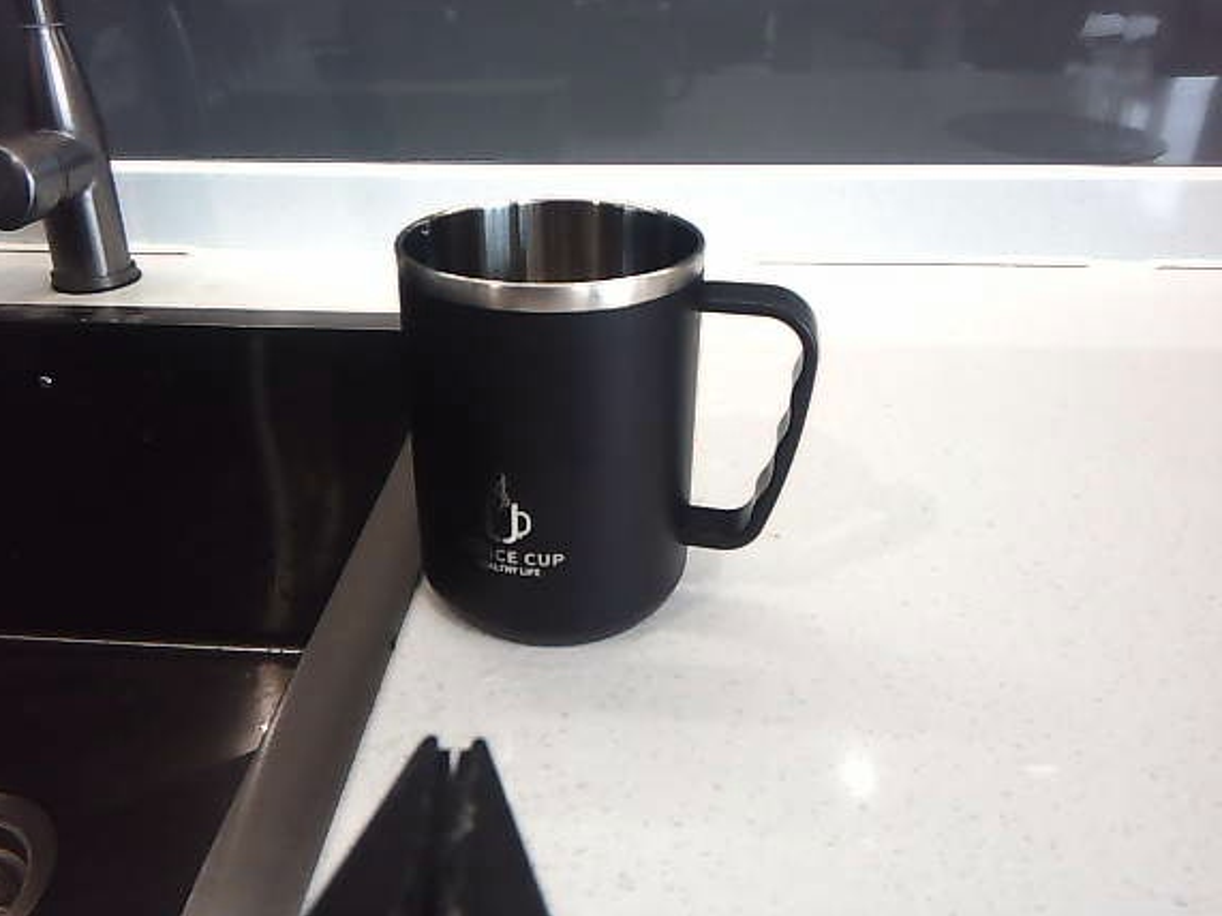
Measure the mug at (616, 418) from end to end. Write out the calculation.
Real span ≈ 12.2 cm
Endpoints: (597, 202), (634, 622)
Span in the image = √((634 − 597)² + (622 − 202)²) = 422 px
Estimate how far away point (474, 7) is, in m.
0.568
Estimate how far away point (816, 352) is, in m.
0.246
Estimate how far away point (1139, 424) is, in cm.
40.2
